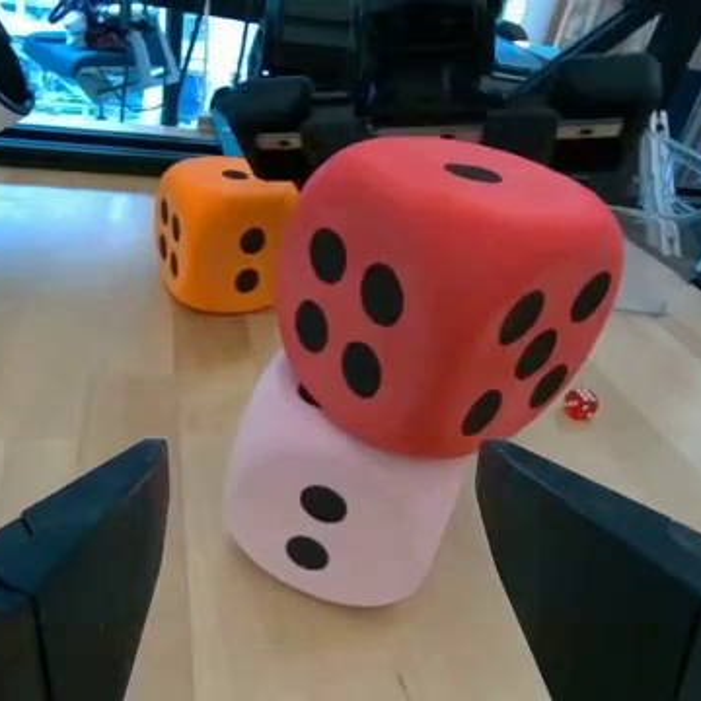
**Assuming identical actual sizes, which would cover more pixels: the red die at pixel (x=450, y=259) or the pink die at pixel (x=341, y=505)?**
the red die

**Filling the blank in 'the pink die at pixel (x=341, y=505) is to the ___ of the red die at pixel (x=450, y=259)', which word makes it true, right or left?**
left

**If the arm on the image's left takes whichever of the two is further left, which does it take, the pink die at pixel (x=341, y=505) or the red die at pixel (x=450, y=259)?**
the pink die

